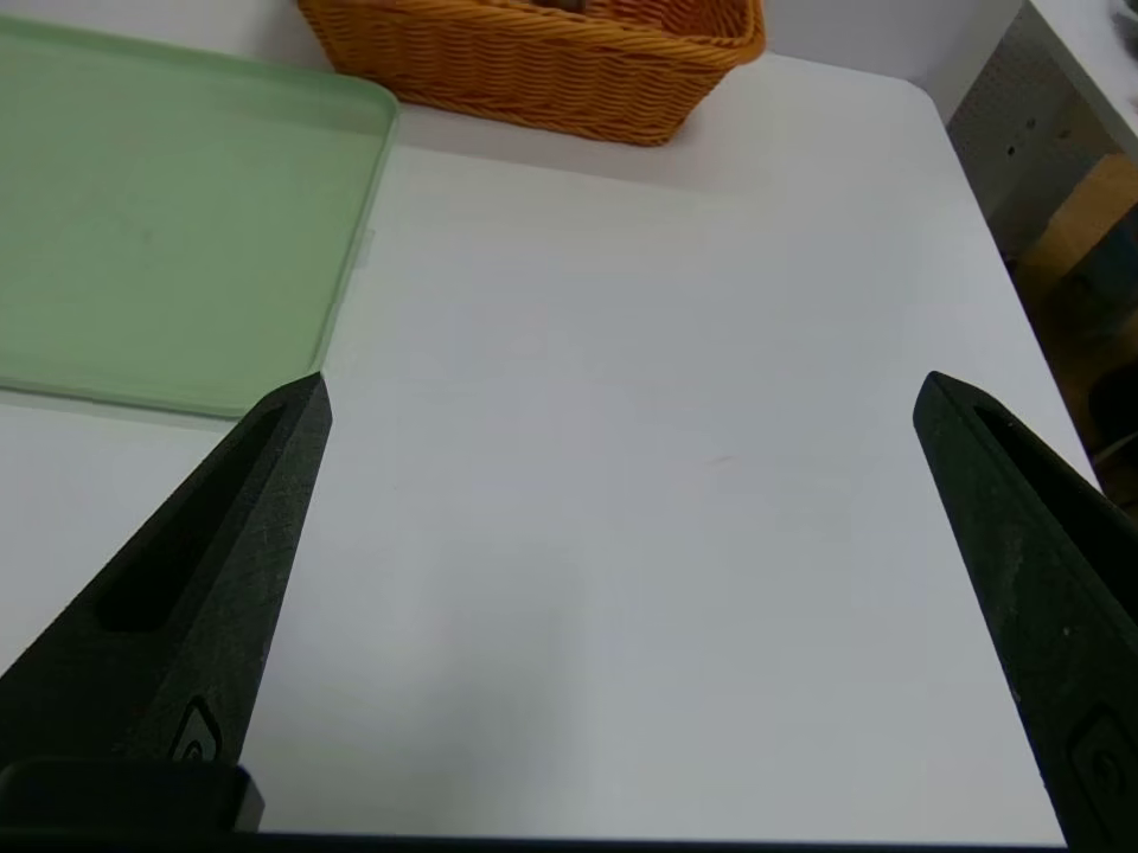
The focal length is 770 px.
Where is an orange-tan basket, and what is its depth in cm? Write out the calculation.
Pixel: (602, 75)
Edge pixels: (341, 72), (726, 72)
Size in the image = 726 - 341 = 385 px
Actual size: about 23.8 cm
Distance from the camera = focal length * actual size / size in the image = 770 * 23.8 / 385 = 47.6 cm
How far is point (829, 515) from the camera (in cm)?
36.0
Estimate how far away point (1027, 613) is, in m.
0.087
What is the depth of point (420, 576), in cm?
31.1
